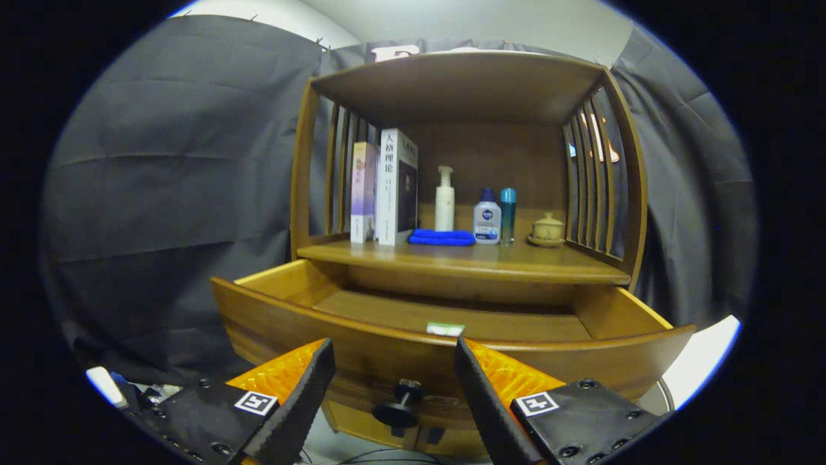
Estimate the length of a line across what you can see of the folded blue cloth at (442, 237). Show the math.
Physical size ≈ 13.5 cm
Opposite edges: (409, 236), (474, 239)
Apparent size = √((474 - 409)² + (239 - 236)²) = 65 px
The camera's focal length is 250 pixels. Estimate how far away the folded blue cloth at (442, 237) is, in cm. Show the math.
Distance from the camera = focal length · physical size / apparent size = 250 · 13.5 / 65 = 51.9 cm
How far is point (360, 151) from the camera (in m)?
0.480
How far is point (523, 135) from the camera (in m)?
0.552
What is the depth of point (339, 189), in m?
0.523
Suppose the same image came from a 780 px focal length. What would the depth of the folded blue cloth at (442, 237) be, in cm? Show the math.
Distance from the camera = focal length · physical size / apparent size = 780 · 13.5 / 65 = 162.0 cm
